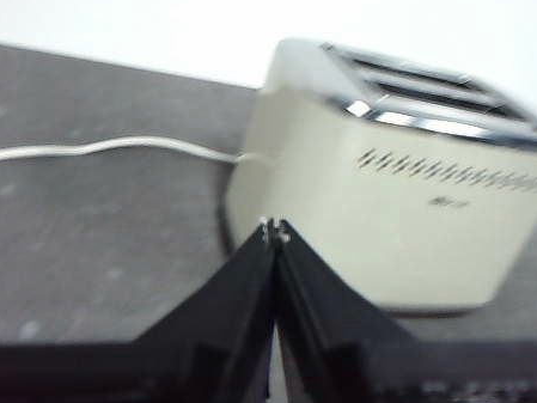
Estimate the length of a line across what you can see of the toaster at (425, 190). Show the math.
Actual span ≈ 24.4 cm
Endpoints: (251, 117), (529, 234)
Apparent span = √((529 - 251)² + (234 - 117)²) = 302 px
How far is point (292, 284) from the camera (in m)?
0.099
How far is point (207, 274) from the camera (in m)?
0.433
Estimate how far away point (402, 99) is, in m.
0.376
